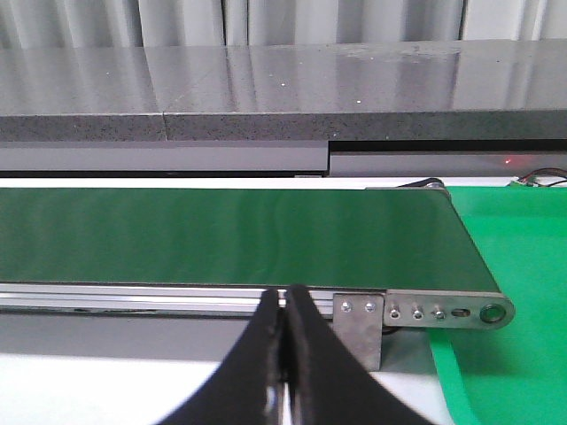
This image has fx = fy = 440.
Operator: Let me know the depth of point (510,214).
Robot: Close to 0.489 m.
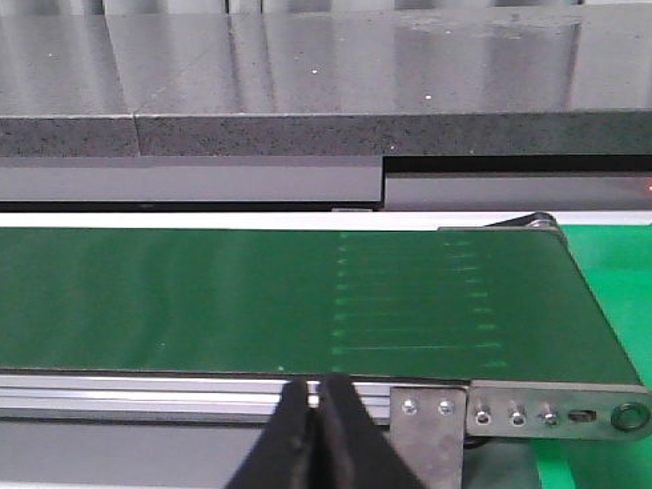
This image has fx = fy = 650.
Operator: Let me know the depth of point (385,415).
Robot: Close to 0.298 m.
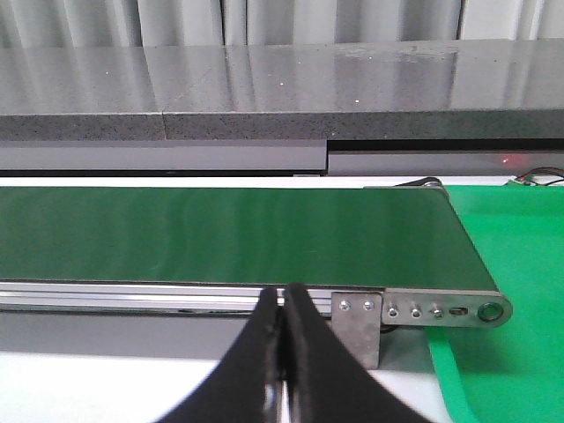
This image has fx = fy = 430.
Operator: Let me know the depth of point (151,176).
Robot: Close to 0.634 m.
